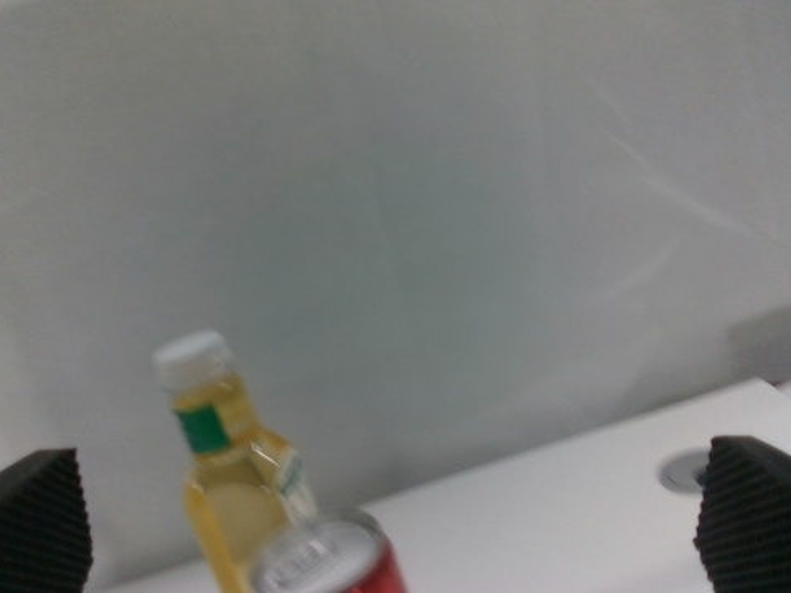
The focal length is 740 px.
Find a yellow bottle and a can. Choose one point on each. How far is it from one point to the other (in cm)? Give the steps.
Yellow bottle: at (249, 496), depth ≈ 41.2 cm
Can: at (330, 554), depth ≈ 27.4 cm
Offset across the image ≈ 5.3 cm
Depth offset = 41.2 − 27.4 = 13.8 cm
Distance = √(offset across the image² + depth offset²) = √(5.3² + 13.8²) = 14.8 cm
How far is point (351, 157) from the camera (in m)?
0.579
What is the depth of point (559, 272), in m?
0.625
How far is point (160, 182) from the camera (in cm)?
57.1
